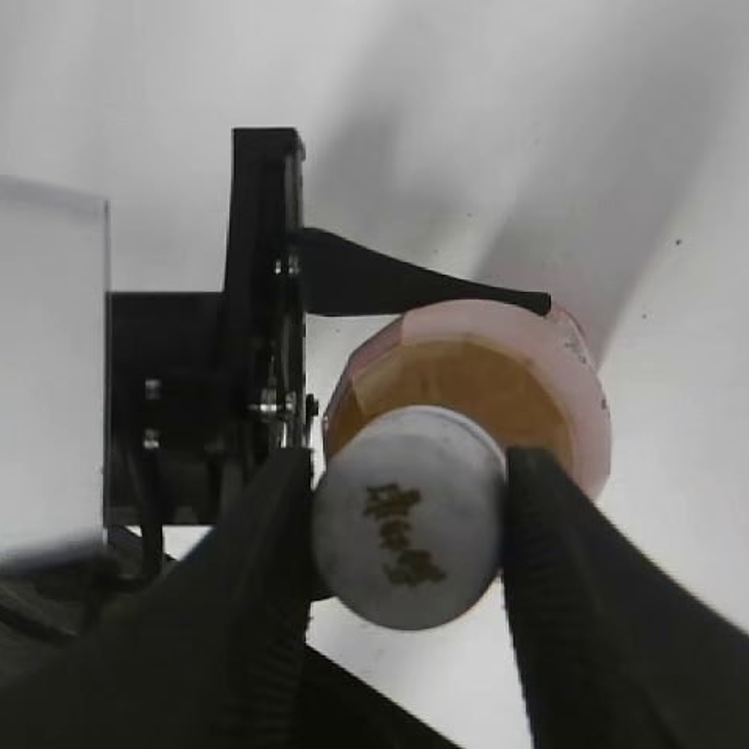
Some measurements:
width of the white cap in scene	2.6 centimetres.
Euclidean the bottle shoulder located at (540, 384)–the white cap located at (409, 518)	5.2 centimetres.
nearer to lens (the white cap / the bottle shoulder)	The white cap.
